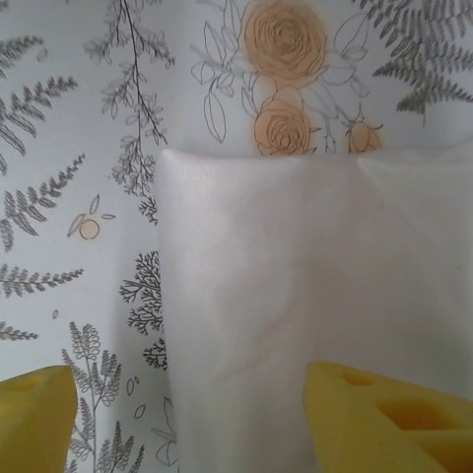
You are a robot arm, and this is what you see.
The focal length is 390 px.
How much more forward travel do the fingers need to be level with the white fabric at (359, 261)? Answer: 4.7 centimeters
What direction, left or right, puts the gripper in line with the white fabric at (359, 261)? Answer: right
